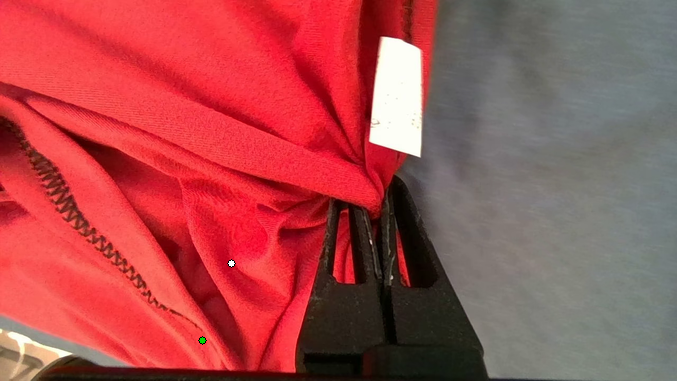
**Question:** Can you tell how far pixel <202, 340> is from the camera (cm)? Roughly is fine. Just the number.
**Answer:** 15

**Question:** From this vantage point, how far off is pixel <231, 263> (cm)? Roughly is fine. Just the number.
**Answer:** 14

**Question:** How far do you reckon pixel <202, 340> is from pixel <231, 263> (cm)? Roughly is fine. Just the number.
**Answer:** 4

